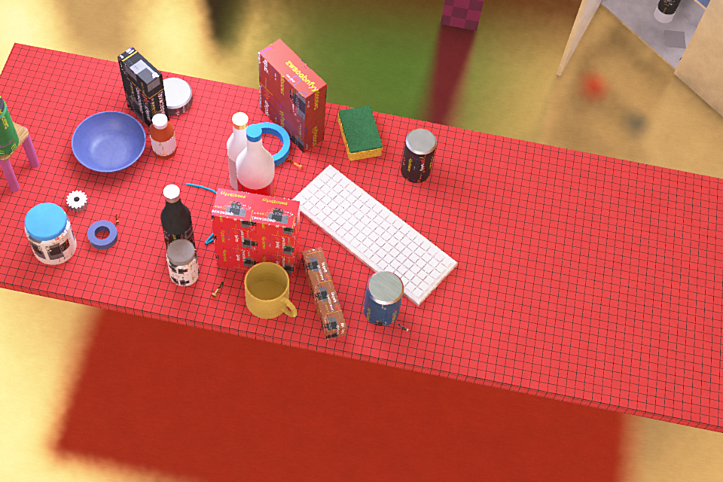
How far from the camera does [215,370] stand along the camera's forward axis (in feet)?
9.448

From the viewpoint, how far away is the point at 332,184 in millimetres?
2392

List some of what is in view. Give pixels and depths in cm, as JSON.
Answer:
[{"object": "can", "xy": [418, 155], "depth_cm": 232.6}, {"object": "bowl", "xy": [108, 141], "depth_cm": 242.3}]

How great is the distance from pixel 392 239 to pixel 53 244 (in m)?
0.690

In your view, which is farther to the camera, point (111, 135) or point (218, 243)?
point (111, 135)

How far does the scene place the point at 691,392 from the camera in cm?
222.8

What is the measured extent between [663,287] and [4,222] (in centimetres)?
139.1

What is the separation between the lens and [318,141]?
96.65 inches

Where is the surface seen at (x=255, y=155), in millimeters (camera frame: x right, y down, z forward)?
(-205, -166, 2151)

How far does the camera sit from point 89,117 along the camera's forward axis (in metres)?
2.400

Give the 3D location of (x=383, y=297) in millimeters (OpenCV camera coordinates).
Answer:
(43, 111, 2164)

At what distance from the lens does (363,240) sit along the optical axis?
233.3 centimetres

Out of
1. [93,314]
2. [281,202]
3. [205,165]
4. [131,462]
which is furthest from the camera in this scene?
[93,314]

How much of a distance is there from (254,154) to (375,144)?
0.367 metres

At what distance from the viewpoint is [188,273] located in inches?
87.43

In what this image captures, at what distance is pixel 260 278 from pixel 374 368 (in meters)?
0.731

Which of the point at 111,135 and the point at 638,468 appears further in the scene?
the point at 638,468

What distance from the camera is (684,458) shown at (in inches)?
112.01
